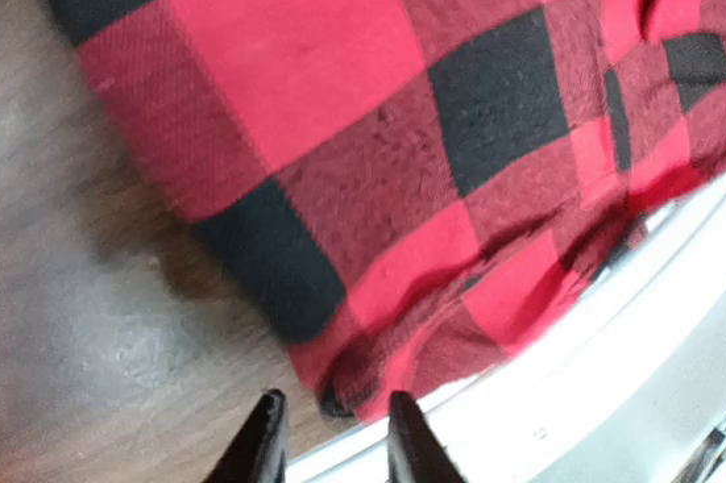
[request] How far from the tips of my gripper is the shirt at pixel (335, 88)?
[reply] approximately 7.3 cm
